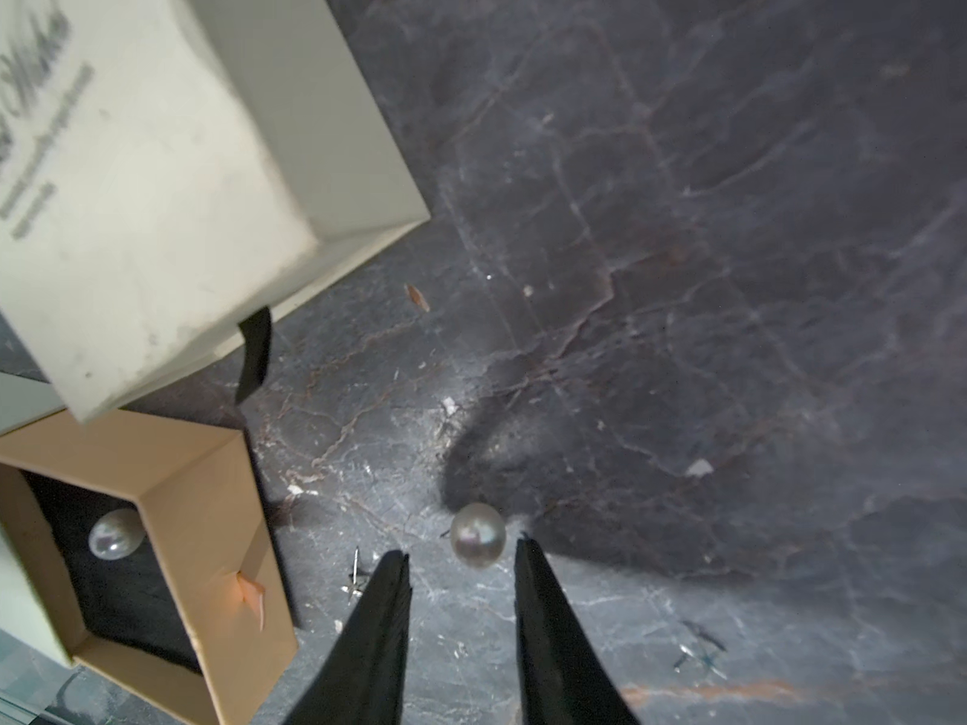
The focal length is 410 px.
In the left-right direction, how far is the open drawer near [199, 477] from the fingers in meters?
Maybe 0.070 m left.

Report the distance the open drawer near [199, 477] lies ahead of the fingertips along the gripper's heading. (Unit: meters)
0.021 m forward.

